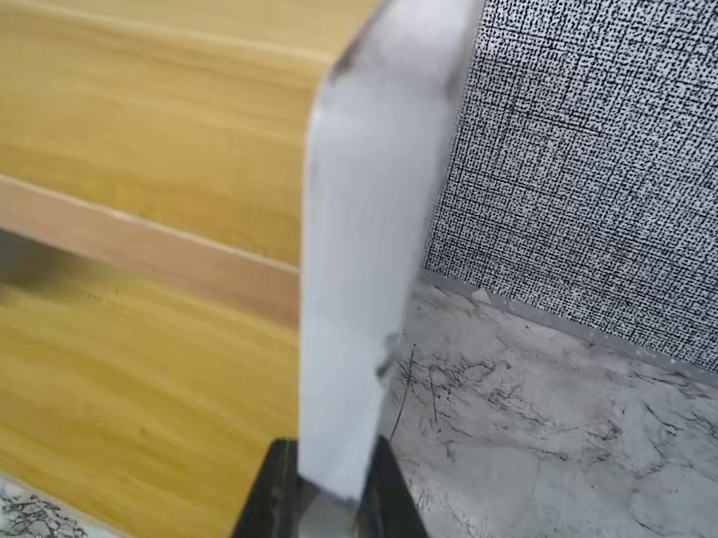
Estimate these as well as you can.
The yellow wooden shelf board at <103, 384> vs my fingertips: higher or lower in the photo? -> Higher
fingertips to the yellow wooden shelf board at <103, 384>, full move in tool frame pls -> Left 12.0 centimeters; down 10.0 centimeters; forward 11.5 centimeters
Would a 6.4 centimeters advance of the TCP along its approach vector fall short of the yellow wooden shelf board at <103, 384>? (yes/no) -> Yes
